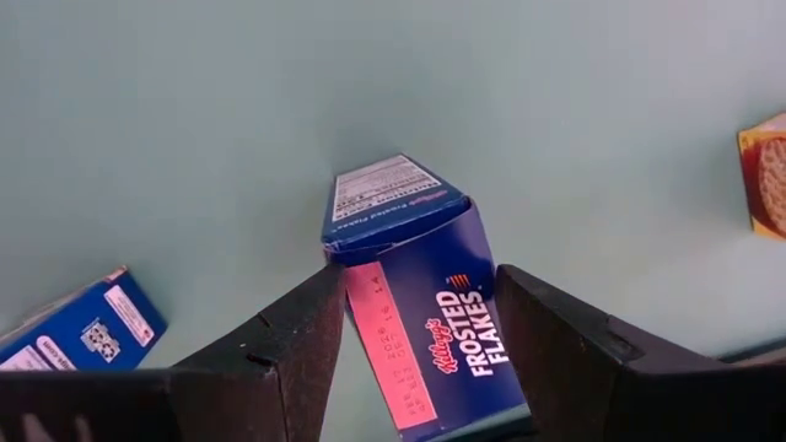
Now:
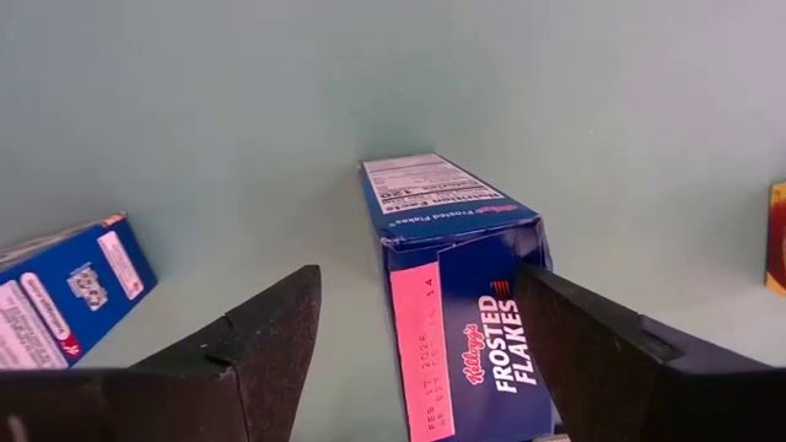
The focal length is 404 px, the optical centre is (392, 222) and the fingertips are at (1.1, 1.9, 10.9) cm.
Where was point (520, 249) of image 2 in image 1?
[466, 237]
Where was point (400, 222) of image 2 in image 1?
[342, 227]
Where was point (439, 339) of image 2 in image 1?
[399, 332]
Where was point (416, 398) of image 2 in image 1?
[390, 387]
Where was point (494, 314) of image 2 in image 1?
[457, 308]
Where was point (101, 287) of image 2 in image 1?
[113, 340]
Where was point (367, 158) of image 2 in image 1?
[342, 172]
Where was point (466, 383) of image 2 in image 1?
[438, 372]
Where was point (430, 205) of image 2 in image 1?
[373, 206]
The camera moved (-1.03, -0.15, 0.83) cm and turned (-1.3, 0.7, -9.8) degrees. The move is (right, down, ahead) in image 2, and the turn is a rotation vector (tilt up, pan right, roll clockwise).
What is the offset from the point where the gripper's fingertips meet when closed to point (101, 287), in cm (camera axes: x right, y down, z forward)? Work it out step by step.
In image 1: (113, 340)
Lens distortion: small
Corrected for the turn = (113, 340) rotated by (1.3, -0.7, 9.8) degrees = (92, 281)
Shift in x = 92 - 101 = -9 px, too small to triangulate
Estimated depth ≈ 16.7 cm
Right of the camera ≈ -12.2 cm
Down from the camera ≈ 2.7 cm
From the fingertips = (right, down, depth) - fingertips = (-12.2, 2.7, 16.7) - (1.1, 1.9, 10.9) = (-13.3, 0.8, 5.8) cm
Is that point where the fingertips would close? no
